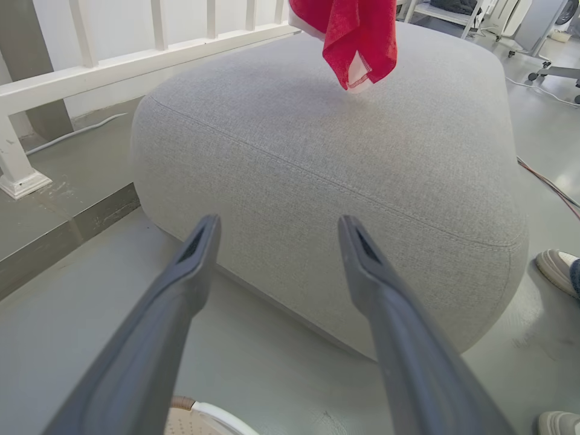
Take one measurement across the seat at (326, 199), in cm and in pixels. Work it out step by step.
True span ≈ 54.5 cm
Edge pixels: (150, 219), (522, 177)
Span in pixels = sqrt((522 - 150)^2 + (219 - 177)^2) = 374 px
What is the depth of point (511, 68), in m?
2.524
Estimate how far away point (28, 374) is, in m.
0.405
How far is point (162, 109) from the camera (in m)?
0.399
